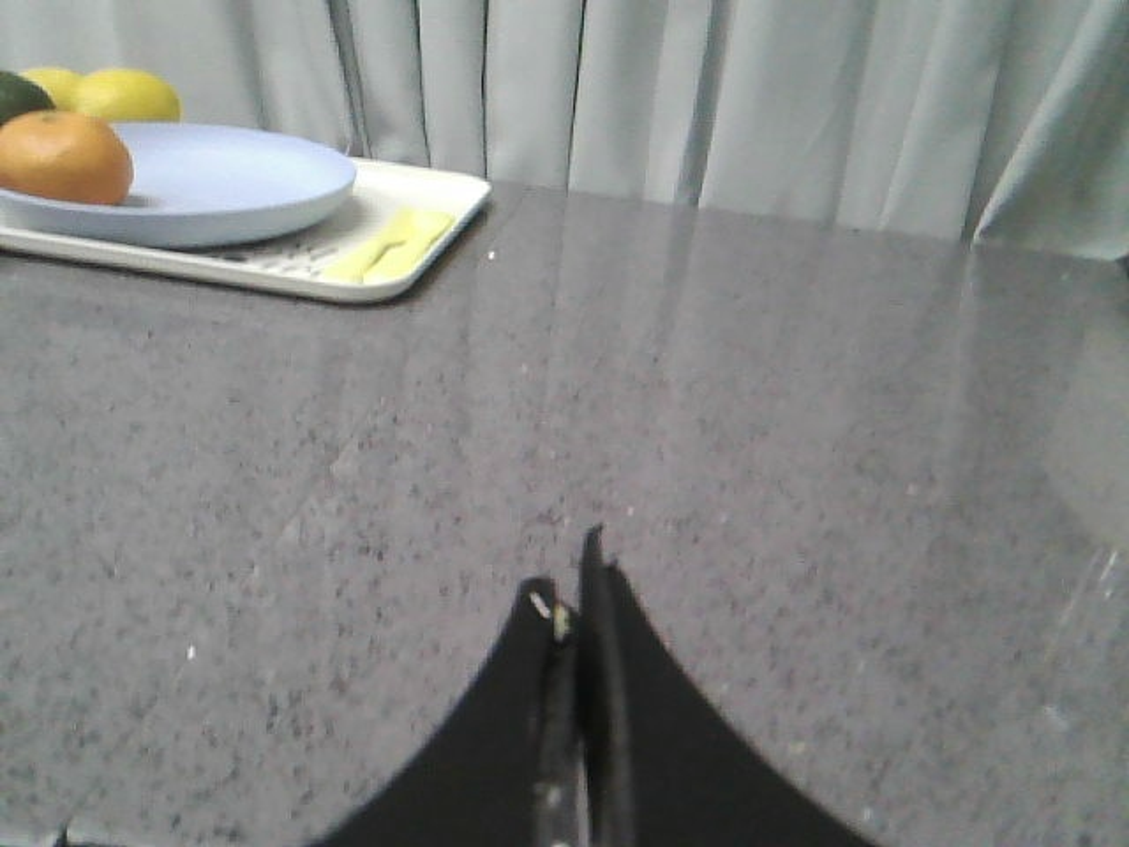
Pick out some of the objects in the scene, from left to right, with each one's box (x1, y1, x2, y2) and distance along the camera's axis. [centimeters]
- orange fruit: [0, 111, 134, 205]; 48.2 cm
- blue plate: [0, 124, 356, 247]; 61.6 cm
- yellow fruit: [19, 67, 81, 109]; 64.6 cm
- yellow fruit: [71, 69, 182, 122]; 63.5 cm

